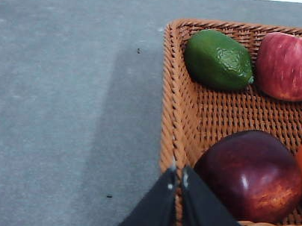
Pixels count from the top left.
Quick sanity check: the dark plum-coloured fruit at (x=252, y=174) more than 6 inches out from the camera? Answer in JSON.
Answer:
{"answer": true}
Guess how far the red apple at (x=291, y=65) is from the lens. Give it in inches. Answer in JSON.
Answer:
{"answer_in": 12.5}
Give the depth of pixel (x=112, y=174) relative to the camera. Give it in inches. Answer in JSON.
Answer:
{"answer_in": 11.2}
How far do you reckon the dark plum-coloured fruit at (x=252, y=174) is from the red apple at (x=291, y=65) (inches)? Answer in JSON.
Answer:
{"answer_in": 6.5}
